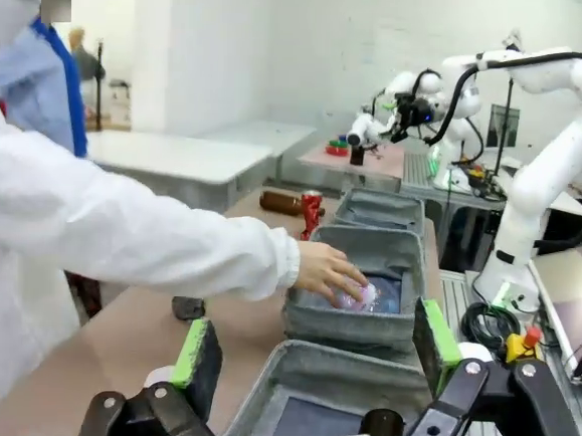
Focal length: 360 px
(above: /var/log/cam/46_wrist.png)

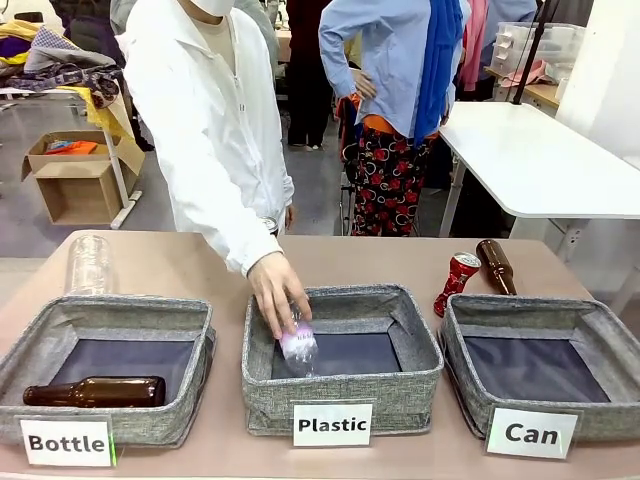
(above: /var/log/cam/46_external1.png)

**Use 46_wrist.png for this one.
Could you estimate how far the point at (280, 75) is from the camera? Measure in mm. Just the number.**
3393

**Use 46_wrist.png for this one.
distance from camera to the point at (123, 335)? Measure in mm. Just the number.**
533

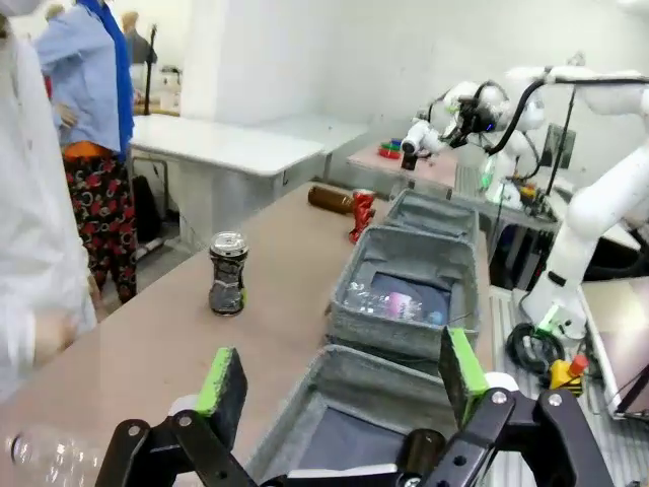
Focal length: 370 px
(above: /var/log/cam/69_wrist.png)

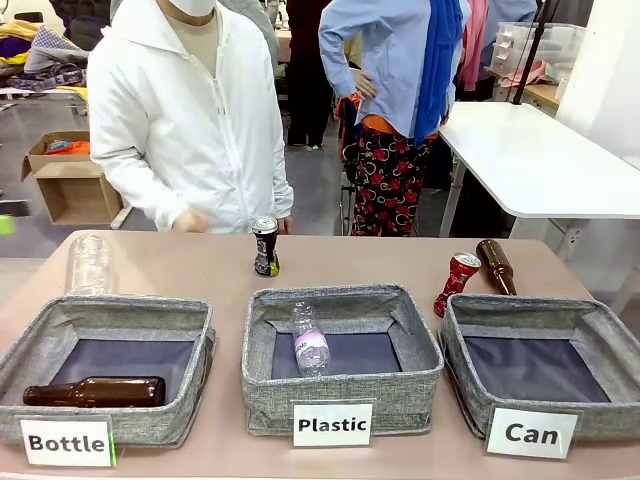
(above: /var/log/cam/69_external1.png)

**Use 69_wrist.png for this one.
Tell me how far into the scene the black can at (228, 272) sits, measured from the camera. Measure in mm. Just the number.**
535

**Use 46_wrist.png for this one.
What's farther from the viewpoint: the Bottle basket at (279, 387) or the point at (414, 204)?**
point at (414, 204)

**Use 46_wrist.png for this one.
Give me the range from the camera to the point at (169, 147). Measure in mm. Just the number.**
1715

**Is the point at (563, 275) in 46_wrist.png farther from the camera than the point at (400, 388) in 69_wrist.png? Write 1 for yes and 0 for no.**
1

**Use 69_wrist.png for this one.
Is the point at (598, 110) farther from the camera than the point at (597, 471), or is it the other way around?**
point at (598, 110)

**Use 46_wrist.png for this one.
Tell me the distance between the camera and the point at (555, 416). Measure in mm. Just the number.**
63

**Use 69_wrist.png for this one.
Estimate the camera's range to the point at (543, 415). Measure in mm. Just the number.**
83

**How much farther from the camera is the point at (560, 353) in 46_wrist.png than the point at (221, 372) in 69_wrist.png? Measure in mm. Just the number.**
572

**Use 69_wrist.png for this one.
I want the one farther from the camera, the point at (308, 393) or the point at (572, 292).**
point at (572, 292)

